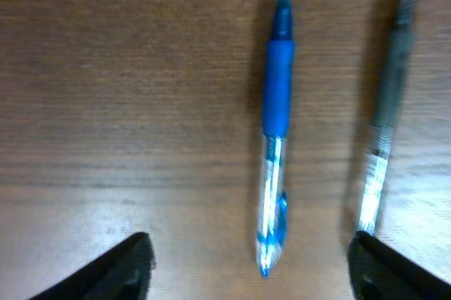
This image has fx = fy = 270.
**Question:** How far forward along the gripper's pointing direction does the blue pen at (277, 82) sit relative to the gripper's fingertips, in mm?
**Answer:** Around 43mm

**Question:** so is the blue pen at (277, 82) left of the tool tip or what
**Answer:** Nope

